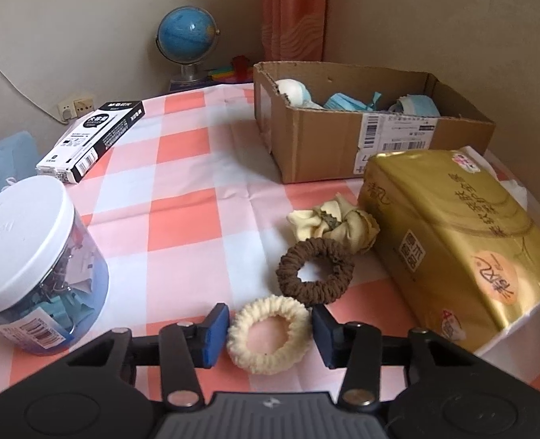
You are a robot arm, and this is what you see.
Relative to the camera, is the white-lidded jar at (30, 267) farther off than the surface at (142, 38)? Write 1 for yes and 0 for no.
0
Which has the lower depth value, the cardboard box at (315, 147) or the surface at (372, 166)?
the surface at (372, 166)
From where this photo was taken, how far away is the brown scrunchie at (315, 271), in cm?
approx. 18.6 centimeters
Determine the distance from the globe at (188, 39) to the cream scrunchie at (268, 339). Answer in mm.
approx. 985 millimeters
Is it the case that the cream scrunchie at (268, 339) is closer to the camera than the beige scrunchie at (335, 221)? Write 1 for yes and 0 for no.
1
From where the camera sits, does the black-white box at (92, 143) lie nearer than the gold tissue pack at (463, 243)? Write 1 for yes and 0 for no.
0
